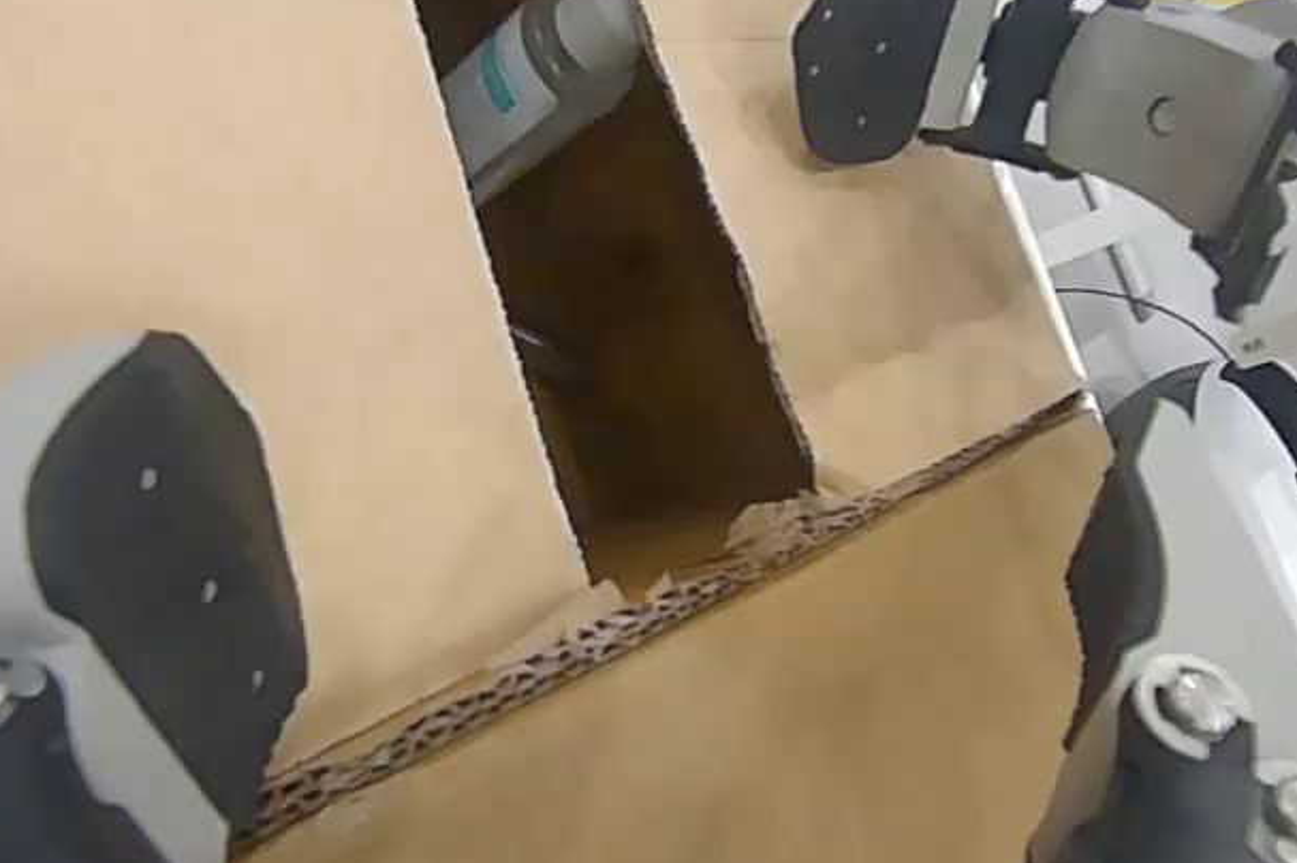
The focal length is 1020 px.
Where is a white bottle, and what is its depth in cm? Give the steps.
Pixel: (560, 60)
Endpoints: (502, 22), (582, 130)
Size in pixels = sqrt((582 - 502)^2 + (130 - 22)^2) = 134 px
True size: about 3.9 cm
Distance from the camera = focal length * true size / size in pixels = 1020 * 3.9 / 134 = 29.7 cm
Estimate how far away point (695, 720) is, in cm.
16.8
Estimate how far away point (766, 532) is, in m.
0.21
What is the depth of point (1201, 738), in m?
0.07
